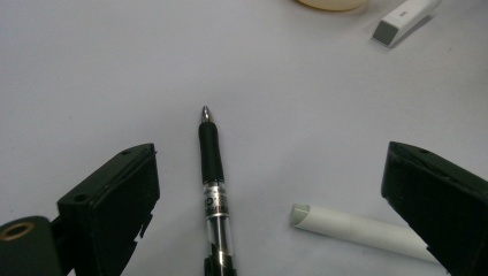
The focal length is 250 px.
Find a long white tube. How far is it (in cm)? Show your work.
Position in the image: (357, 228)
Endpoints: (362, 244), (369, 218)
Span in the image = sqrt((369 - 362)^2 + (244 - 218)^2) = 27 px
True span: about 1.3 cm
Depth = focal length * true span / span in the image = 250 * 1.3 / 27 = 12.0 cm
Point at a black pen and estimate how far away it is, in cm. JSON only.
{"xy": [213, 184], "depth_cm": 13.1}
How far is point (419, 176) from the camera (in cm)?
7.3
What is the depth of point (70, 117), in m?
0.162
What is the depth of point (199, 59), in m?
0.200
